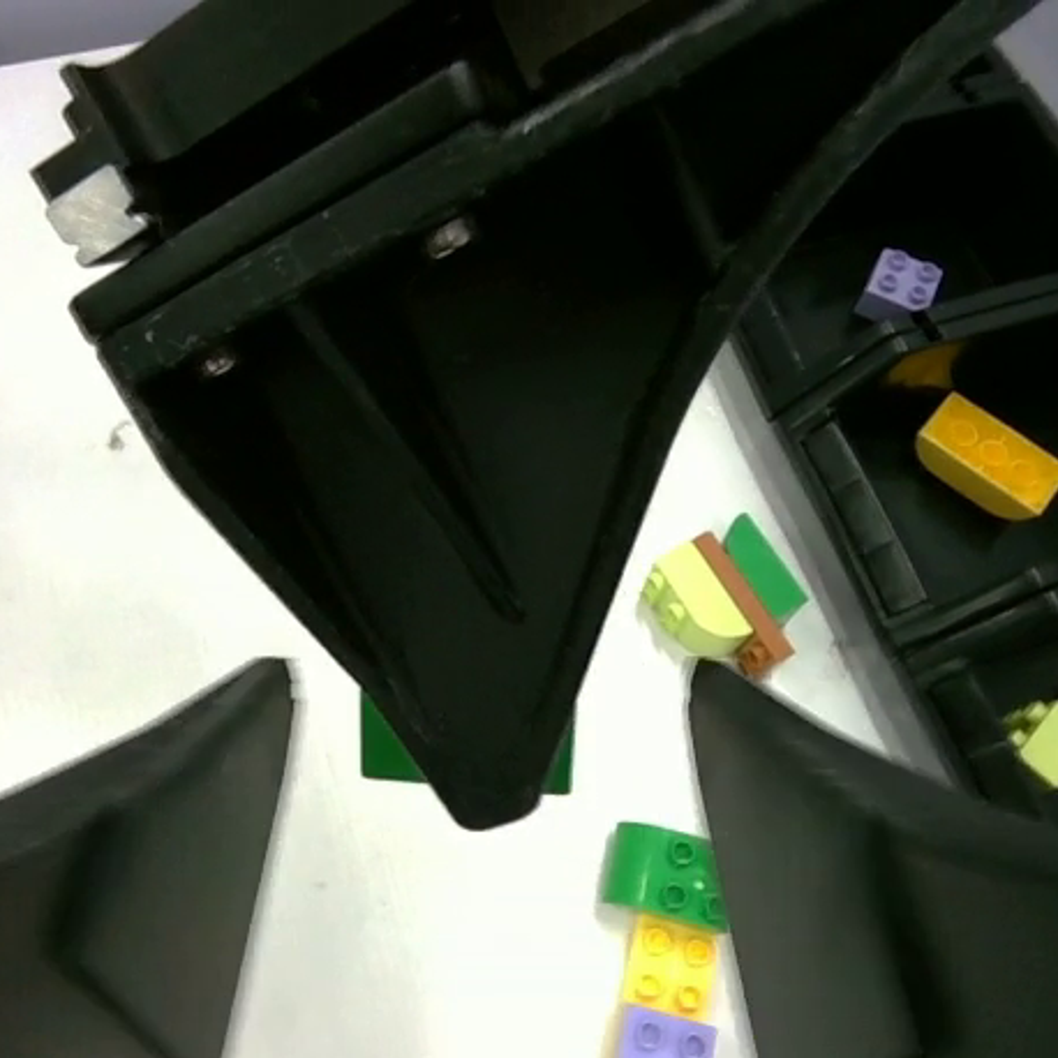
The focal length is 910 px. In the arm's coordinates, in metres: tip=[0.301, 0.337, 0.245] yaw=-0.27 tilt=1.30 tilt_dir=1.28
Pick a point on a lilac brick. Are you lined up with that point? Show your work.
Lilac brick: pixel (666, 1052)
Where the gripper would land, going straight down: (486, 678)
Gap right in the image: about 0.070 m
Gap up in the image: about -0.069 m
Image right, in the arm's axes = (cos(yaw), sin(yaw)) = (cos(-0.27), sin(-0.27)) = (0.964, -0.267)
Image up, in the arm's axes = (-sin(yaw), cos(yaw)) = (0.267, 0.964)
Move = gap right * image right + gap up * image up = 0.070 * (0.964, -0.267) + (-0.069) * (0.267, 0.964) = (0.049, -0.085) m
Goal = tip + move = (0.301, 0.337) + (0.049, -0.085) = (0.350, 0.252) m
Distance to move = sqrt(0.049^2 + (-0.085)^2) = 0.098 m
Lined up (within 0.02 m)? 0.098 >= 0.02, so no
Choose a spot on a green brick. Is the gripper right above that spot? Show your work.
Green brick: pixel (749, 548)
Where the gripper would land, going straight down: (486, 678)
Gap right in the image: about 0.119 m
Gap up in the image: about 0.123 m
Image right, in the arm's axes = (cos(yaw), sin(yaw)) = (cos(-0.27), sin(-0.27)) = (0.964, -0.267)
Image up, in the arm's axes = (-sin(yaw), cos(yaw)) = (0.267, 0.964)
Move = gap right * image right + gap up * image up = 0.119 * (0.964, -0.267) + 0.123 * (0.267, 0.964) = (0.148, 0.087) m
Goal = tip + move = (0.301, 0.337) + (0.148, 0.087) = (0.449, 0.424) m
Distance to move = sqrt(0.148^2 + 0.087^2) = 0.172 m
Lined up (within 0.02 m)? 0.172 >= 0.02, so no
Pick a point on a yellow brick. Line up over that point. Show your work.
Yellow brick: pixel (969, 449)
Where the gripper would land, going straight down: (486, 678)
Gap right in the image: about 0.233 m
Gap up in the image: about 0.179 m
Image right, in the arm's axes = (cos(yaw), sin(yaw)) = (cos(-0.27), sin(-0.27)) = (0.964, -0.267)
Image up, in the arm's axes = (-sin(yaw), cos(yaw)) = (0.267, 0.964)
Move = gap right * image right + gap up * image up = 0.233 * (0.964, -0.267) + 0.179 * (0.267, 0.964) = (0.272, 0.110) m
Goal = tip + move = (0.301, 0.337) + (0.272, 0.110) = (0.573, 0.447) m
Distance to move = sqrt(0.272^2 + 0.110^2) = 0.293 m
Lined up before moving (within 0.02 m)? 0.293 >= 0.02, so no
